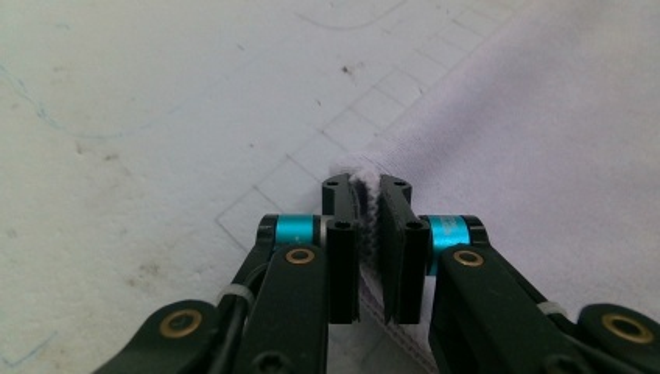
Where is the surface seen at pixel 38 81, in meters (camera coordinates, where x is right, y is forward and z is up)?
(-0.138, 0.158, 0.050)

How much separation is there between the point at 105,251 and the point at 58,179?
4.0 centimetres

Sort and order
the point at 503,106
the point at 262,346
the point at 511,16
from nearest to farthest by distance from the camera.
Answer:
the point at 262,346 < the point at 503,106 < the point at 511,16

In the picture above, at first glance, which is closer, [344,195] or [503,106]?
[344,195]

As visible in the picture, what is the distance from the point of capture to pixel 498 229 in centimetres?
13.1

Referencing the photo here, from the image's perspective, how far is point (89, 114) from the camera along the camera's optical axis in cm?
14.9

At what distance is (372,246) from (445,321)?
0.101 feet

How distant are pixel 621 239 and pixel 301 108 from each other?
5.65 inches

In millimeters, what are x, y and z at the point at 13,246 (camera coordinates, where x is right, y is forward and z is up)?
(-111, 117, -21)

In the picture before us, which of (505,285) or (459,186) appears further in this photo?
(459,186)

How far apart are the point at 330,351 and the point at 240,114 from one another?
10.6 centimetres

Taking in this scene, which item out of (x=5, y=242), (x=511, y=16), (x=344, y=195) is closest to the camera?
(x=344, y=195)

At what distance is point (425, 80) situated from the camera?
173 mm

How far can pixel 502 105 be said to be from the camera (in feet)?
0.55

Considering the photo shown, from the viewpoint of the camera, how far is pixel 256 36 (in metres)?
0.18

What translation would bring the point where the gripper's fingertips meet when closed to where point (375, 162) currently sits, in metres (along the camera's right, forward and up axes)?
(0.008, 0.019, 0.017)

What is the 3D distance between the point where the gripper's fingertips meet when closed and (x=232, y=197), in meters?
0.05

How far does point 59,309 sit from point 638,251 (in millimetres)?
208

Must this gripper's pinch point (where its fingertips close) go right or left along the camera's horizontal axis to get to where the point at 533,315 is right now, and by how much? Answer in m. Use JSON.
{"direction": "right", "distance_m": 0.024}

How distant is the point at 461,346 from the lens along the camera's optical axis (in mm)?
64

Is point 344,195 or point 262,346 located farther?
point 344,195

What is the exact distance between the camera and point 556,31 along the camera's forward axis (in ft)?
0.65

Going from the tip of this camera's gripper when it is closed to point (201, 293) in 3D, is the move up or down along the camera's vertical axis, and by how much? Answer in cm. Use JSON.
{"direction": "down", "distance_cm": 2.8}

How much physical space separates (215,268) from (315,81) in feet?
0.33

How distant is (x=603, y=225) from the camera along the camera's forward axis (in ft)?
0.44

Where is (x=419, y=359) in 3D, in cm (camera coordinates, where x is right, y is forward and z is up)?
(2.3, 8.7, -4.5)

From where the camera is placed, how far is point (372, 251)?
0.10 meters
